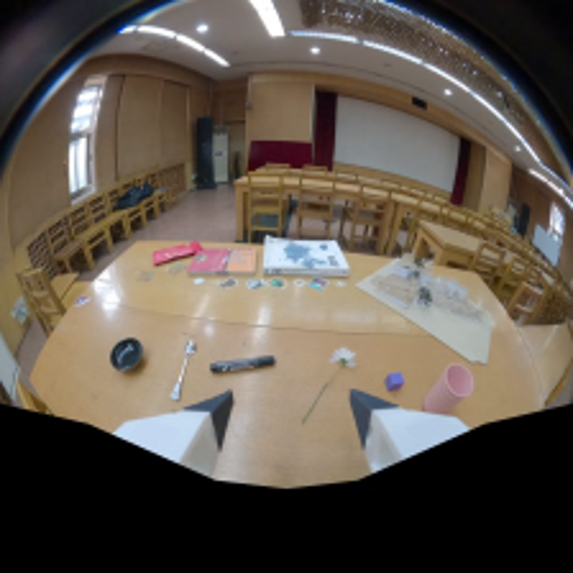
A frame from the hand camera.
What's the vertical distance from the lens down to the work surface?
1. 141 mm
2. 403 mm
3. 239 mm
2

